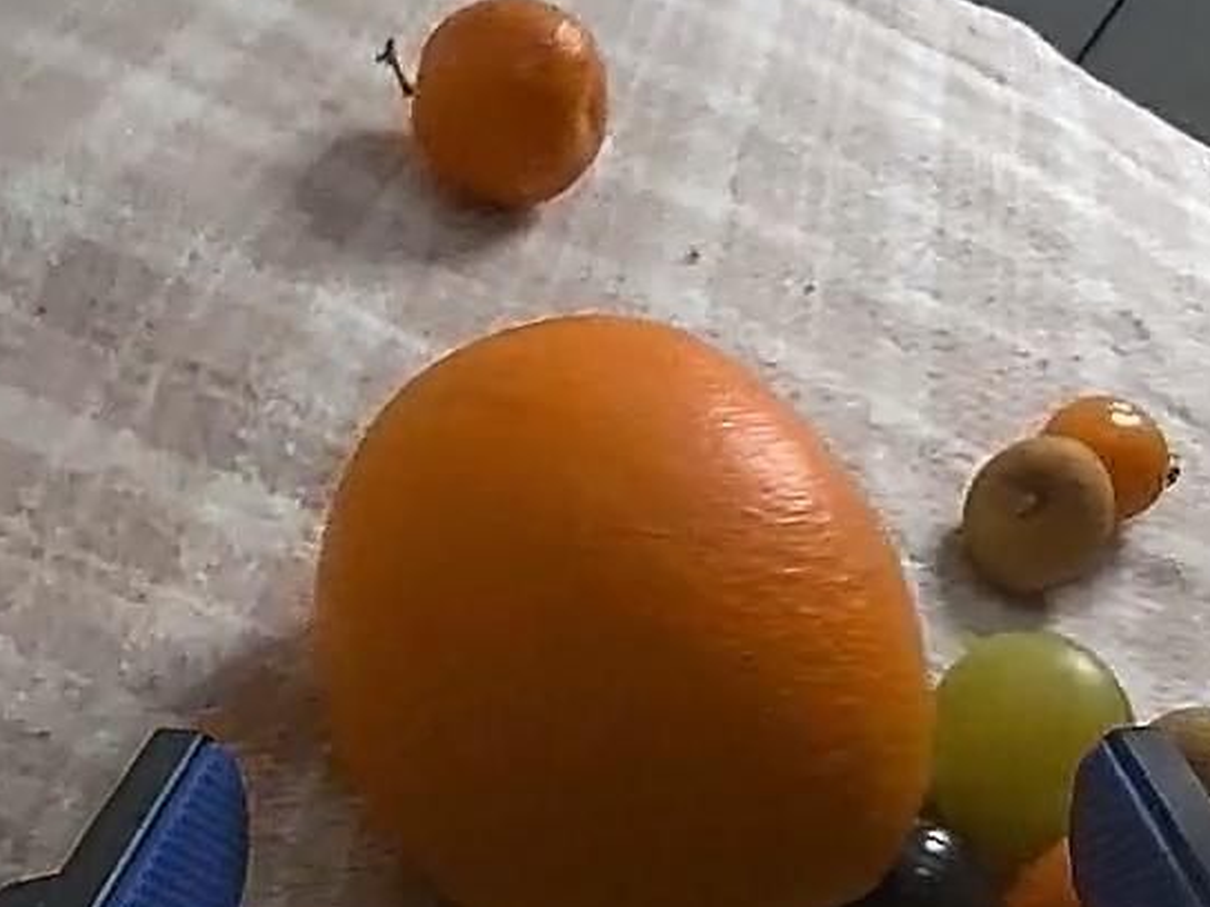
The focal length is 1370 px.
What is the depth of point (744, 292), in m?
0.257
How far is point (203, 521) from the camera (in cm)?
17.2
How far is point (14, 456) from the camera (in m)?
0.166
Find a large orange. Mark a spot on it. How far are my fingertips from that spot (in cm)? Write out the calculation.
Where the fingertips would meet: pixel (660, 742), depth ≈ 13.1 cm
Large orange: pixel (619, 639), depth ≈ 12.3 cm
Ahead = object depth - fingertip depth = 12.3 - 13.1 = -0.8 cm
Right of the fingertips ≈ -0.4 cm
Down from the fingertips ≈ -1.2 cm
Straight-line distance = √(ahead² + right² + down²) = √((-0.8)² + (-0.4)² + (-1.2)²) = 1.5 cm
